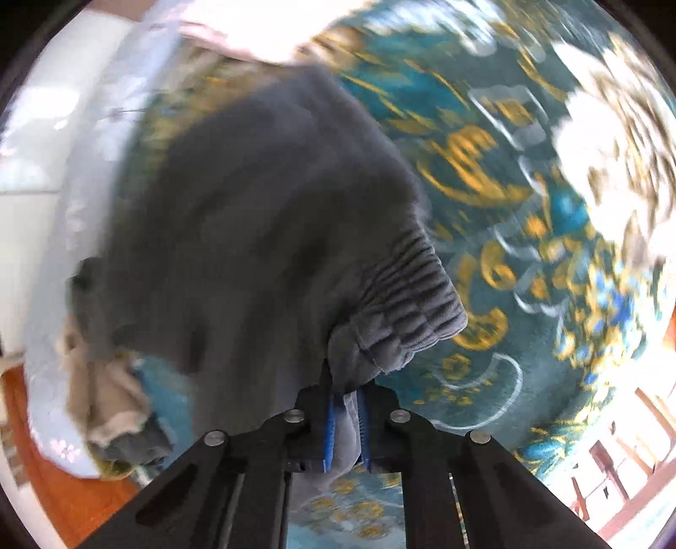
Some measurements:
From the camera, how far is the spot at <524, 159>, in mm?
139
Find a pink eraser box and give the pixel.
pink eraser box not visible
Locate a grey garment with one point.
<262, 236>
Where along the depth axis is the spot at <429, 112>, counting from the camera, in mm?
157
